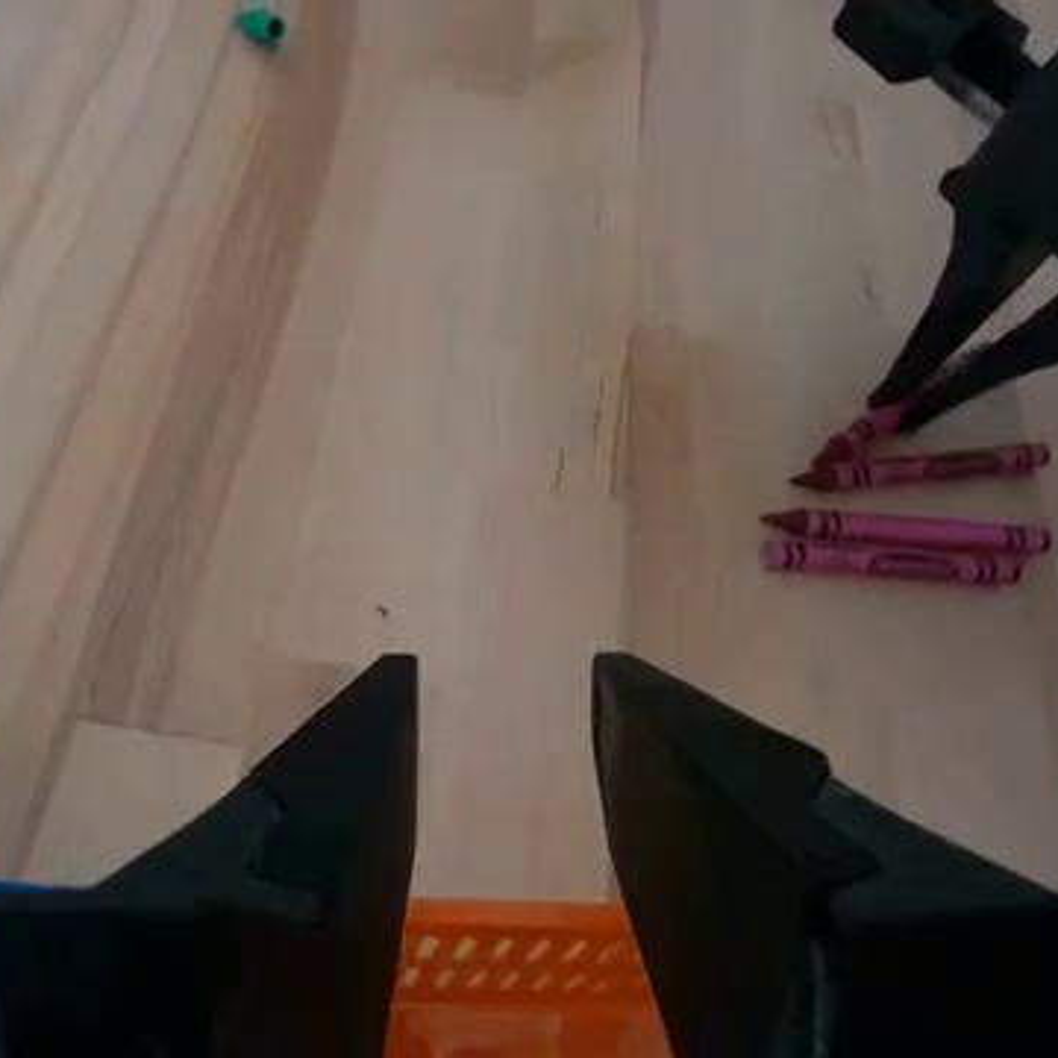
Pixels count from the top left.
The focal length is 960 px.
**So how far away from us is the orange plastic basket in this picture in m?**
0.204 m

